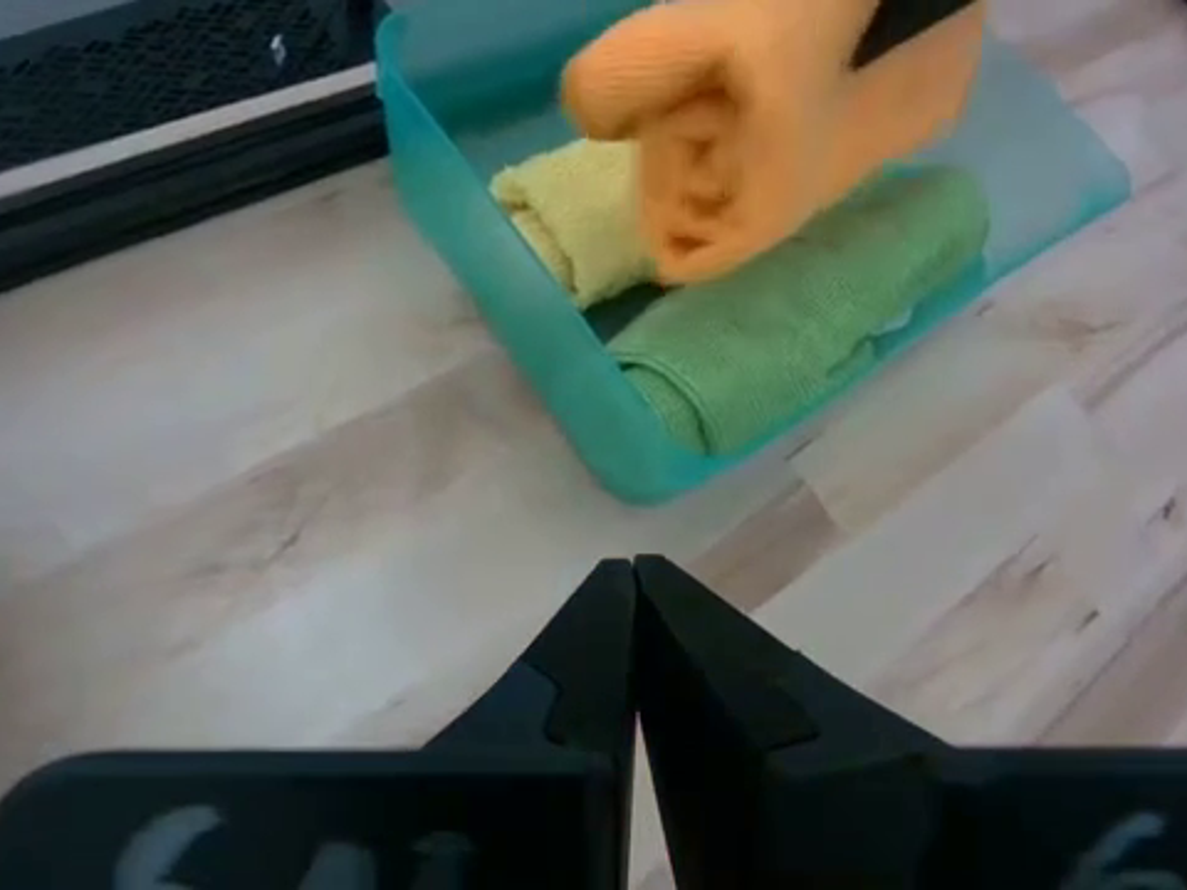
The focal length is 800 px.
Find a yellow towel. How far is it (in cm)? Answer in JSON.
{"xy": [565, 196], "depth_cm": 27.8}
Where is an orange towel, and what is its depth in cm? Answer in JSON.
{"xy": [720, 82], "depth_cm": 21.6}
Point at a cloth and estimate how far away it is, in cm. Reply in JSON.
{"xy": [748, 344], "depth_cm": 25.7}
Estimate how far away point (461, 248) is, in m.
0.283
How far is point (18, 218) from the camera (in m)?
0.258
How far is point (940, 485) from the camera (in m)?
0.323
